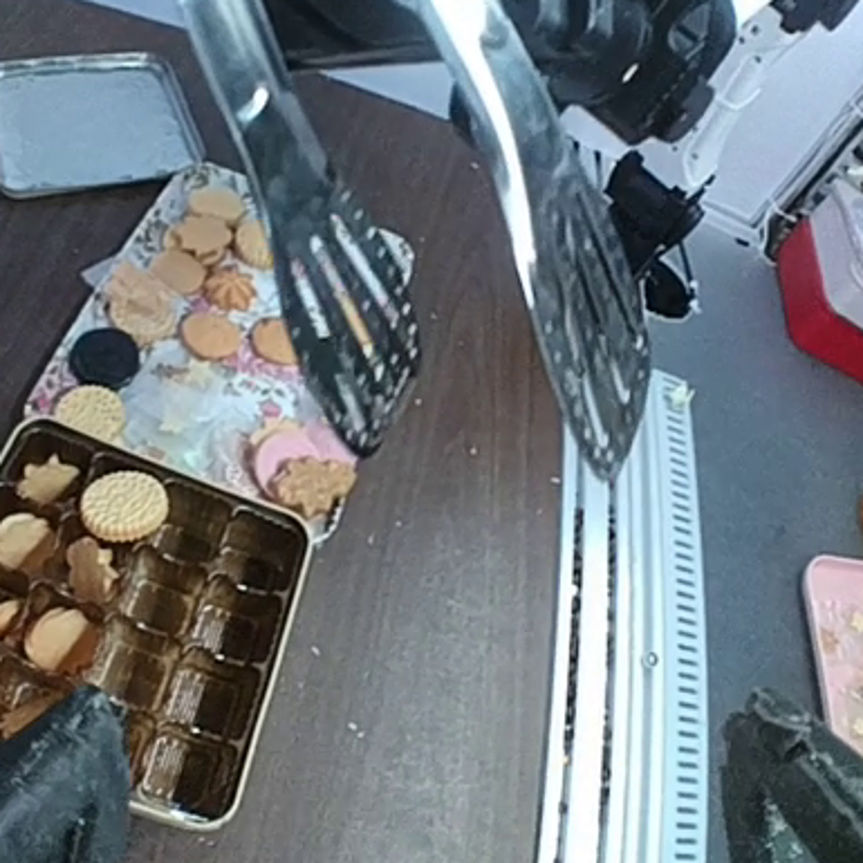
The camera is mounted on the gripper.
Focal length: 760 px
Query: Does the tan cookie @ (126, 505) lie closer than 50 cm to the tips of the claw? Write 1 for yes and 0 for no.
Result: 1
